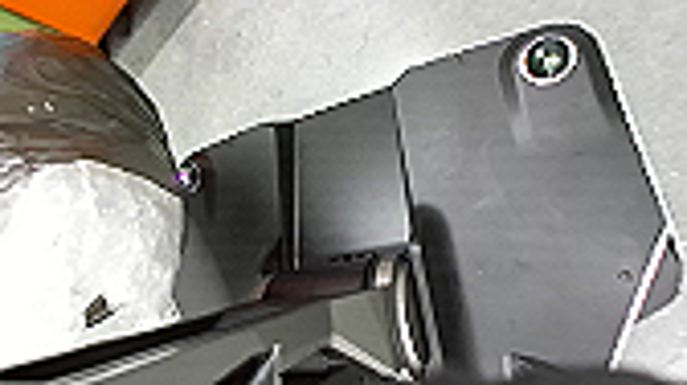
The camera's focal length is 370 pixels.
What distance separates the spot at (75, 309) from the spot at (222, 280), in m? 0.306 meters
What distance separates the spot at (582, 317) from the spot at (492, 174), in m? 0.161 meters
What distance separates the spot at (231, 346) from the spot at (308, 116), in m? 0.457 meters
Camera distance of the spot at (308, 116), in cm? 60.8 centimeters
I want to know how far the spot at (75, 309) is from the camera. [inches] 9.9 inches
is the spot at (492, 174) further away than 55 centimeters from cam no
